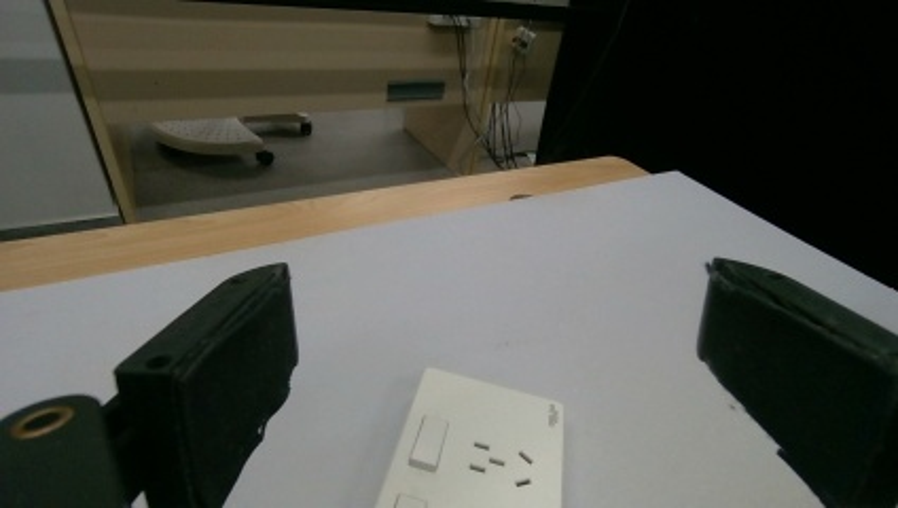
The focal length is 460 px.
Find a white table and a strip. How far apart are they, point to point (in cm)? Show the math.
White table: pixel (591, 276), depth ≈ 41.8 cm
Strip: pixel (477, 454), depth ≈ 23.5 cm
Offset in the image plane ≈ 14.2 cm
Depth offset = 41.8 − 23.5 = 18.3 cm
Total distance = √(offset in the image plane² + depth offset²) = √(14.2² + 18.3²) = 23.2 cm
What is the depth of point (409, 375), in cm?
30.0
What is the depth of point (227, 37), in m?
1.208
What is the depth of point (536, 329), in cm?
35.2
